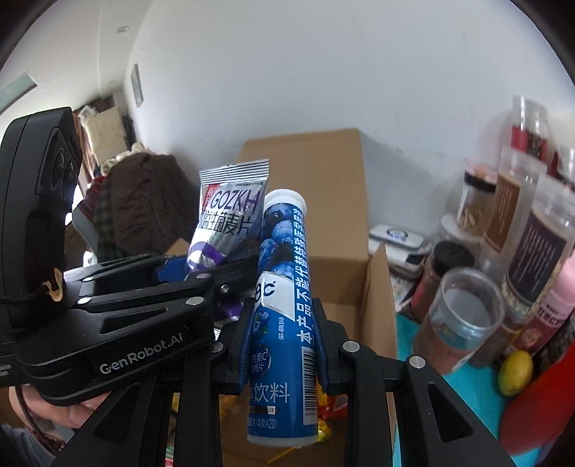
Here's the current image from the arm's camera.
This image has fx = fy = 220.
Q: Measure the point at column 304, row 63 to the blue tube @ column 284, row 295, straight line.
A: approximately 0.446 m
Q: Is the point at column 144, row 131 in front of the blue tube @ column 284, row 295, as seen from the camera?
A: no
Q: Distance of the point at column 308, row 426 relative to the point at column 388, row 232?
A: approximately 0.359 m
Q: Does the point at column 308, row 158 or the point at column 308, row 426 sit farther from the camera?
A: the point at column 308, row 158
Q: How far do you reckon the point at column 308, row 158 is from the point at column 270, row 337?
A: approximately 0.312 m
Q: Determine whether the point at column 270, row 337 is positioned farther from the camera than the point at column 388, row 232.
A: no
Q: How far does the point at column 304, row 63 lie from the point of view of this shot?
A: approximately 0.326 m
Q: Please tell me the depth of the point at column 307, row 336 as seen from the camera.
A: approximately 0.089 m
